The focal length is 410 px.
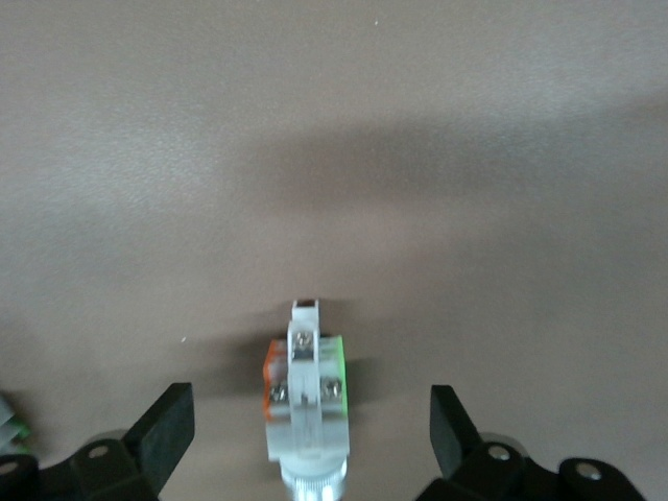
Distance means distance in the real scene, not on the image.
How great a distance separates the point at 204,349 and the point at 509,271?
5.38 inches

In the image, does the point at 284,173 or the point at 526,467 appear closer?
the point at 526,467

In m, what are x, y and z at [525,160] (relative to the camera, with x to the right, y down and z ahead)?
(0.077, -0.039, 0.165)

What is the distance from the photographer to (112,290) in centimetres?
16.6

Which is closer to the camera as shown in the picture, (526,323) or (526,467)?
(526,467)

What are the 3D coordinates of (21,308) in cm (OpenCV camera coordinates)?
(-13.0, 2.2, 16.5)

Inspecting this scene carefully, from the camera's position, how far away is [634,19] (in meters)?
0.156

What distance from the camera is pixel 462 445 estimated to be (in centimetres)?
11.5

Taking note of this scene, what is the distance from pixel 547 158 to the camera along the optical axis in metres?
0.166

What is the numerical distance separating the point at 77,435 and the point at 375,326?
0.141 m

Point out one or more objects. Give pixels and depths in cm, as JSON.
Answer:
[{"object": "red button", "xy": [304, 402], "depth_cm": 14.4}]

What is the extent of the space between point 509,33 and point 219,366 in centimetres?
18.0

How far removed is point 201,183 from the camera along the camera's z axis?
6.25 inches

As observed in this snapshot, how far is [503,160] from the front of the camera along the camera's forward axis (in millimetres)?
165

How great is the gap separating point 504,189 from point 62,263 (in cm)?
18.3

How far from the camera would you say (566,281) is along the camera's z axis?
178 millimetres

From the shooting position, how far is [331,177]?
0.162 m

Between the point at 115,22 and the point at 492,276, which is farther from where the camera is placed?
the point at 492,276
